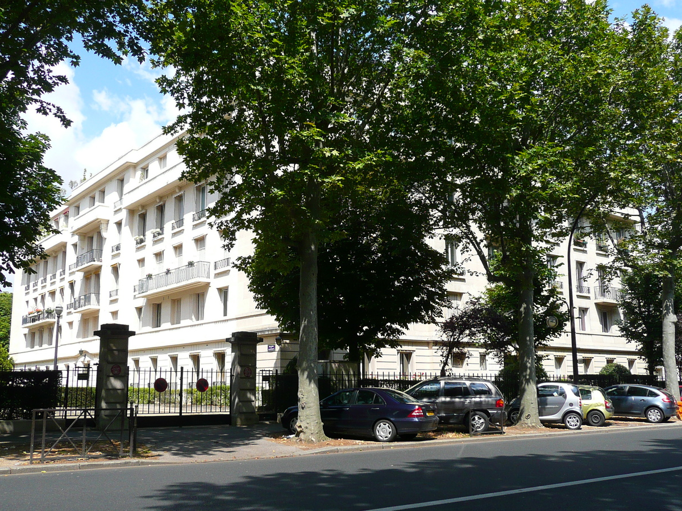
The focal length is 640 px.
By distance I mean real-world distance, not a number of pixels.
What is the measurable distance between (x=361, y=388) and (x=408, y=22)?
31.4 feet

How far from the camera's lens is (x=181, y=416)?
19.8 m

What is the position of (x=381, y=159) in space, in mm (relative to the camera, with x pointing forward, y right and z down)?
(15242, 946, -2284)

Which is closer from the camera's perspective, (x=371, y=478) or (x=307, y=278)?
(x=371, y=478)

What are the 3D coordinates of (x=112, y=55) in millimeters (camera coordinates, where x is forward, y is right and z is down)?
(13693, -4931, -4316)

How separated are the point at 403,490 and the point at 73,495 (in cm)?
439

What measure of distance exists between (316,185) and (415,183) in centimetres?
554

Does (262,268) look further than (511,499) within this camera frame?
Yes

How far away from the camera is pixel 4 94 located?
14.5 metres

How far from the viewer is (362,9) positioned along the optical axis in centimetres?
1515

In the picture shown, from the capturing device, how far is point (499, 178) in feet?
63.1

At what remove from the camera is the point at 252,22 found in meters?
14.1

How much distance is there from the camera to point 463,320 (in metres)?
30.1

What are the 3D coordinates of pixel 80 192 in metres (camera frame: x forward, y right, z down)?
(51.58, -21.14, -5.10)

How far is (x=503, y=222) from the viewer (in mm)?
21968

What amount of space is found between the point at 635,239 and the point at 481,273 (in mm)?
7122

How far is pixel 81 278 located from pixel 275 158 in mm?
38510

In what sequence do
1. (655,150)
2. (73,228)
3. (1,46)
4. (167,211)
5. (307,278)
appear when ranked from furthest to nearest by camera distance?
1. (73,228)
2. (167,211)
3. (655,150)
4. (307,278)
5. (1,46)

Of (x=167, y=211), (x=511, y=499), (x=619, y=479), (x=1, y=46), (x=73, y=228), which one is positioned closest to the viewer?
(x=511, y=499)

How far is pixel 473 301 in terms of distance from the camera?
3184 centimetres

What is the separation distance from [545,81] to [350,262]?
8.77 m

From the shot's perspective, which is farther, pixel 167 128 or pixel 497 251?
pixel 497 251

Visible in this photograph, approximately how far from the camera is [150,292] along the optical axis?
126 feet
